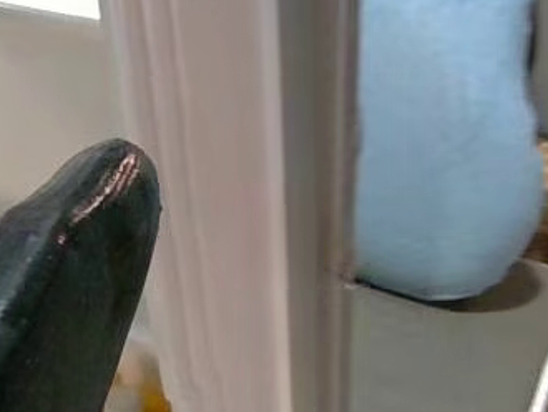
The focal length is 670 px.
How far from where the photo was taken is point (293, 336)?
346 mm

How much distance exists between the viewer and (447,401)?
0.591 meters

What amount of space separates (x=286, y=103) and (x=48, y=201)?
0.671 feet

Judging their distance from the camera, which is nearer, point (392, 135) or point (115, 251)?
point (115, 251)

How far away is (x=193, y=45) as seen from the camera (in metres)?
0.263

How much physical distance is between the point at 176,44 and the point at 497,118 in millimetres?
433

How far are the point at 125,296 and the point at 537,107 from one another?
24.26 inches

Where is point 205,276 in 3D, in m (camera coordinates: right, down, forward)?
(-0.033, 0.034, 0.333)

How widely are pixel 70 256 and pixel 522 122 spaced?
604 mm

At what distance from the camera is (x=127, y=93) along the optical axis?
277 mm

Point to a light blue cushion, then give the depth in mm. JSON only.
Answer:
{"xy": [442, 88], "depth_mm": 629}

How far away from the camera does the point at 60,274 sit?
71 millimetres

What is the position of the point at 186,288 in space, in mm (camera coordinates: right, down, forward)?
(-42, 40, 340)

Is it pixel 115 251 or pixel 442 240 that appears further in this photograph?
pixel 442 240

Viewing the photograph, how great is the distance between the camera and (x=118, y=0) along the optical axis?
252 mm

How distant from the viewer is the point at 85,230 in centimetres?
7.8

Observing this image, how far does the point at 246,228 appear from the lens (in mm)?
311

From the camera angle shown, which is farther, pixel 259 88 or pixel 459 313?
pixel 459 313
